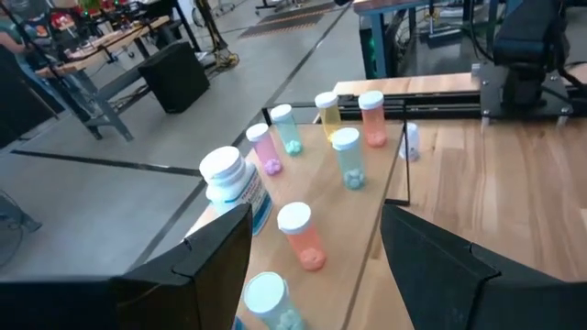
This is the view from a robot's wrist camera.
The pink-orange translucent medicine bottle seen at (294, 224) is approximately 0.9 in in width.
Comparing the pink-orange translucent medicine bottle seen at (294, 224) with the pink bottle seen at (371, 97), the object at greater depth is the pink bottle.
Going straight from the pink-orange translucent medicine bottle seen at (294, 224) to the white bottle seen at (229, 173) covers 3.2 in.
